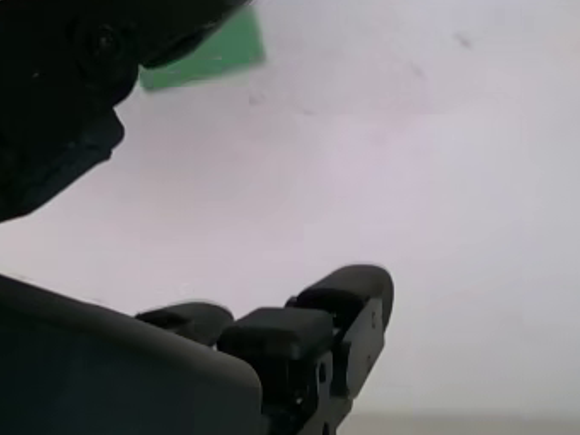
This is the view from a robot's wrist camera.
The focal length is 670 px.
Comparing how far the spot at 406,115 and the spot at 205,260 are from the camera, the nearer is the spot at 406,115.
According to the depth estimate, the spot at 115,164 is 375mm from the camera.
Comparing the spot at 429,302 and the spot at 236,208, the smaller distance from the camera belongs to the spot at 236,208.
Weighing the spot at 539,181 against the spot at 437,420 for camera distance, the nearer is the spot at 539,181.
